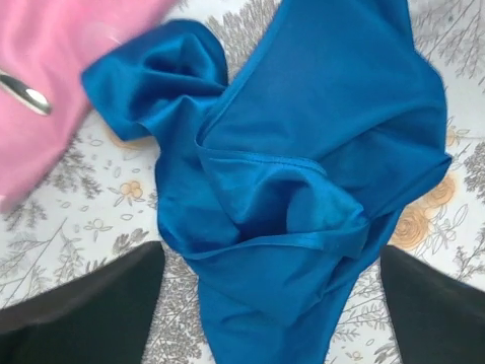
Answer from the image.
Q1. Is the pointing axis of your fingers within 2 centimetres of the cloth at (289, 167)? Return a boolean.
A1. False

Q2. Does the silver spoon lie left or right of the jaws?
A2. left

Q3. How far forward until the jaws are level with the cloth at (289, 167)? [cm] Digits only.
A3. 10.0

